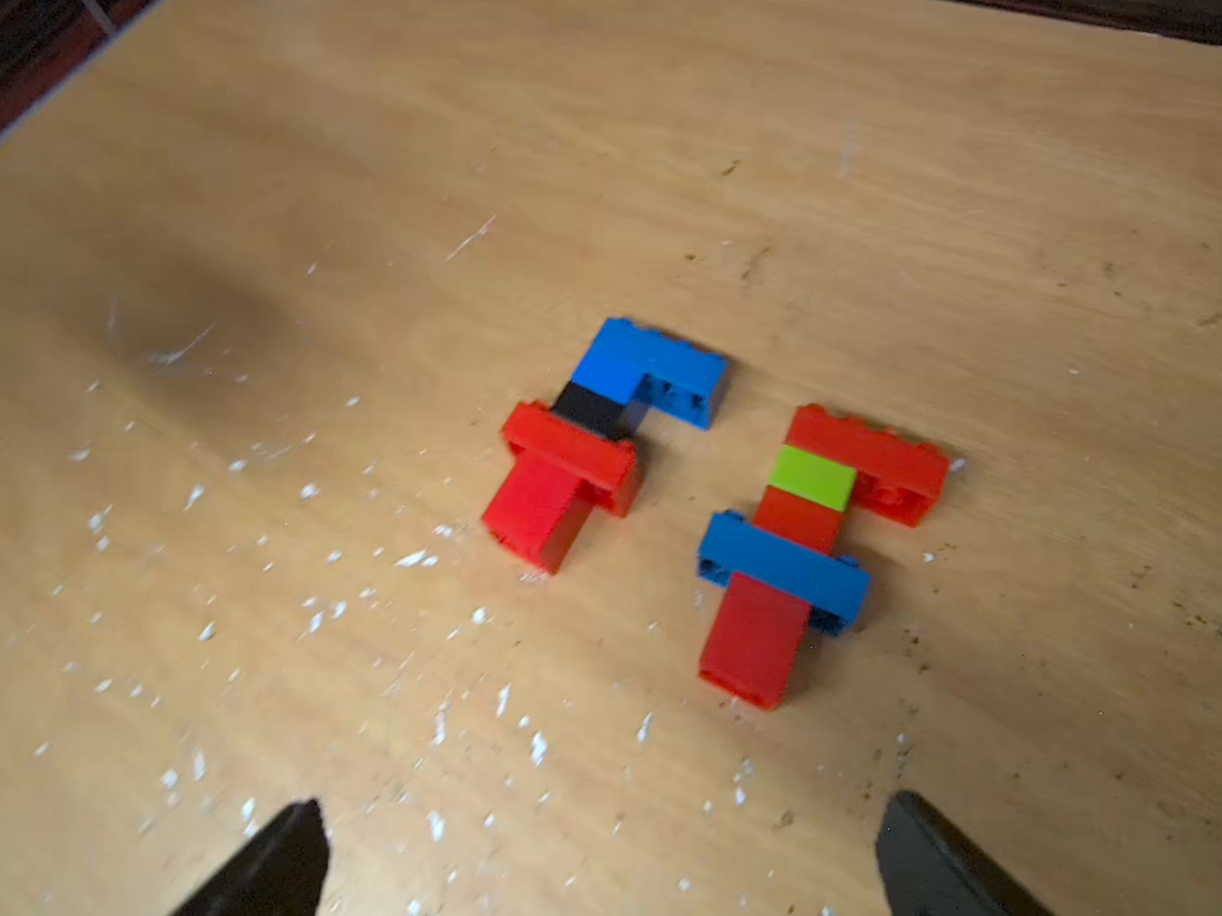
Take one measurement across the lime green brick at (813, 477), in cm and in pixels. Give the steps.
Actual size ≈ 3.0 cm
Edges: (776, 464), (850, 491)
Size in pixels = √((850 − 776)² + (491 − 464)²) = 79 px
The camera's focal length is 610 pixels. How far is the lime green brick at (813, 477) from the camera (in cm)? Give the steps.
Depth = focal length × actual size / size in pixels = 610 × 3.0 / 79 = 23.2 cm
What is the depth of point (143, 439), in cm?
35.3
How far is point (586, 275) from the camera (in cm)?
35.2
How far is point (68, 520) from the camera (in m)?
0.338
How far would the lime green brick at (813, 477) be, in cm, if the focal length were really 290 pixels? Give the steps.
Depth = focal length × actual size / size in pixels = 290 × 3.0 / 79 = 11.0 cm
